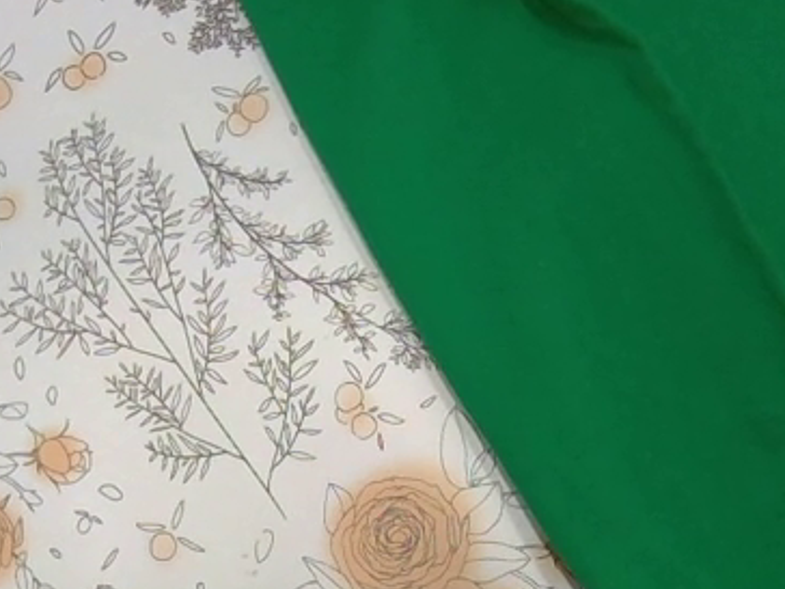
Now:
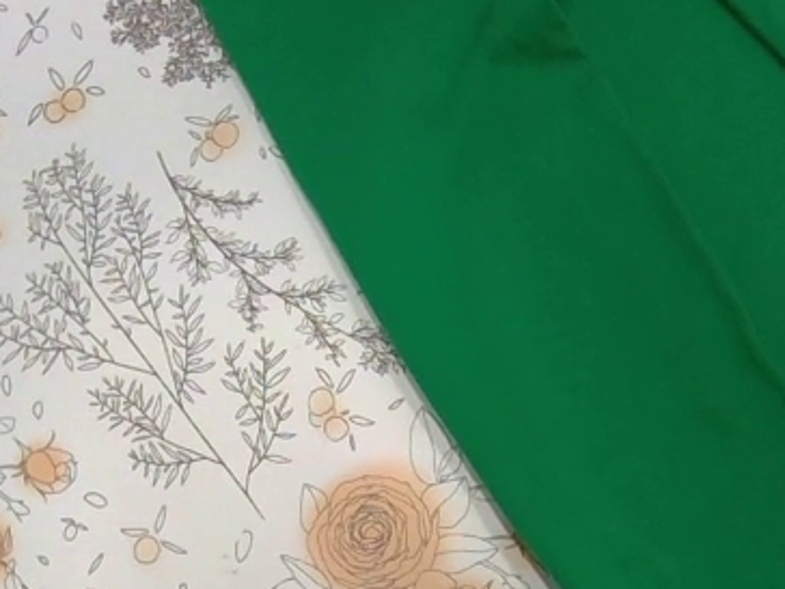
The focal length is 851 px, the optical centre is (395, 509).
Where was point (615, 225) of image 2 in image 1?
[667, 219]
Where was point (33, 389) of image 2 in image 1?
[47, 373]
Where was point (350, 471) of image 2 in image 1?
[377, 471]
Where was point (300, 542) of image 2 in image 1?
[324, 544]
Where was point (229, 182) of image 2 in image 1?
[257, 159]
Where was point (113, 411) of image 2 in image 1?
[130, 399]
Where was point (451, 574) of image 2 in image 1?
[480, 584]
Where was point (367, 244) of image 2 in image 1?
[402, 231]
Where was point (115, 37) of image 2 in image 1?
out of view
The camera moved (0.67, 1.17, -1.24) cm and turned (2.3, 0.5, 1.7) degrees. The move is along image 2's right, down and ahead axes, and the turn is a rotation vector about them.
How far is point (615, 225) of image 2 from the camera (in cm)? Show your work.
Same point in image 1: (667, 219)
Lens distortion: small
Without the rotation = (667, 219) rotated by (-2.3, -0.5, -1.7) degrees = (647, 250)
Shift in x = 647 - 615 = 32 px
Pixels from centre = 647 - 395 = 252 px
Depth = (focal length × move right - pixels from centre × move ahead) / shift = (851 × 0.67 - 252 × (-1.24)) / 32 = (570.17 - (-312.48)) / 32 = 882.65 / 32 = 27.6 cm
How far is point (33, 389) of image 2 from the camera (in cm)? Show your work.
Same point in image 1: (47, 373)
Lens distortion: small
Without the rotation = (47, 373) rotated by (-2.3, -0.5, -1.7) degrees = (37, 418)
Shift in y = 418 - 389 = 29 px
Pixels from centre = 418 - 509 = -91 px
Depth = (focal length × move down - pixels from centre × move ahead) / shift = (851 × 1.17 - (-91) × (-1.24)) / 29 = (995.67 - 112.84) / 29 = 882.83 / 29 = 30.4 cm
